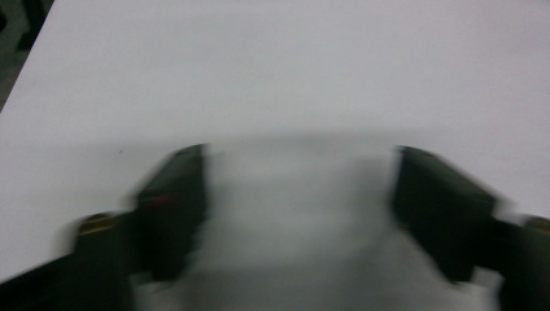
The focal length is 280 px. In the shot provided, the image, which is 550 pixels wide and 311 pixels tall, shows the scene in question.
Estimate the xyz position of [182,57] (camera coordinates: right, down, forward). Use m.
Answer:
(-0.048, -0.051, 0.146)

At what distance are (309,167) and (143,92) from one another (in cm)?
8.7

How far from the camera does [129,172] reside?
4.57 inches

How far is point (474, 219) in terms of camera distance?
0.06 m

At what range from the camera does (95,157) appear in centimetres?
11.9

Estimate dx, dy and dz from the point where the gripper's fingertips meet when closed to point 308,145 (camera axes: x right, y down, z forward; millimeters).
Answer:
(5, -12, 9)

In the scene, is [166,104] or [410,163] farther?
[166,104]

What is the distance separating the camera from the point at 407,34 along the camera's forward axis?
0.15 metres

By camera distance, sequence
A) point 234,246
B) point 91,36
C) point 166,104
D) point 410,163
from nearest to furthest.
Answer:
point 410,163 → point 234,246 → point 166,104 → point 91,36

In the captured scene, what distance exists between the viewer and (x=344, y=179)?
116 mm

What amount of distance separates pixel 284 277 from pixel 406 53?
12.6cm

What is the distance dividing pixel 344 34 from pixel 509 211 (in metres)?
0.11

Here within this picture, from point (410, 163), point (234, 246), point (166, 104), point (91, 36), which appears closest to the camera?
point (410, 163)

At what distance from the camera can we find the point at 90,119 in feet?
0.42

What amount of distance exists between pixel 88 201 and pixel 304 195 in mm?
85

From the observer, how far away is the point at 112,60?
14.5cm

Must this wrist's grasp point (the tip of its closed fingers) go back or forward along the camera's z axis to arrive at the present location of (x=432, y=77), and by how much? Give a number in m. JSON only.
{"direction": "forward", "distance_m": 0.026}

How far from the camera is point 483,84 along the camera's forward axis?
0.14 meters

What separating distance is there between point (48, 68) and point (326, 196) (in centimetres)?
15.2

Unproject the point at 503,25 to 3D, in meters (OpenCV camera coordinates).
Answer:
(0.127, -0.073, 0.156)

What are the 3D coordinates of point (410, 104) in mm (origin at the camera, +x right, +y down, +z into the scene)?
(64, -24, 132)

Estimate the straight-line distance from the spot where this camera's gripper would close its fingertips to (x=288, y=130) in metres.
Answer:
0.02

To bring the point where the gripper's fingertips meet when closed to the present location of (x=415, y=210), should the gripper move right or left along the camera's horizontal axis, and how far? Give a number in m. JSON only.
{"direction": "right", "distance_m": 0.031}

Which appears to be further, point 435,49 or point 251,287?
point 435,49

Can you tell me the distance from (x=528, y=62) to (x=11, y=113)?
0.25m

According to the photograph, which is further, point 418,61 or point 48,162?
point 418,61

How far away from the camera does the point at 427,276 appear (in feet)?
0.32
